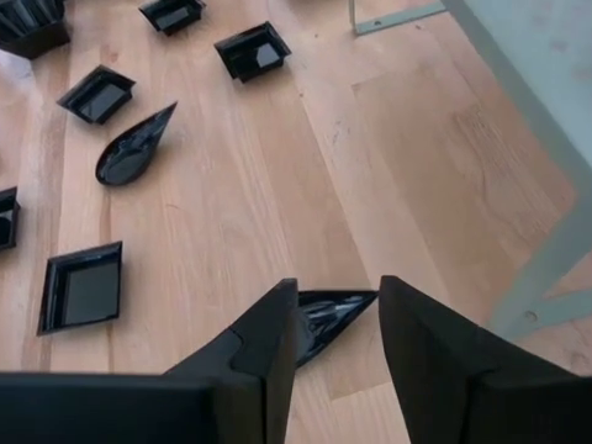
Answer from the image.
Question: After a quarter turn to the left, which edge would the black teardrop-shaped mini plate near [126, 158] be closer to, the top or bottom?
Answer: Bottom.

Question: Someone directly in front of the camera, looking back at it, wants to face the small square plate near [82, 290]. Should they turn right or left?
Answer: Right.

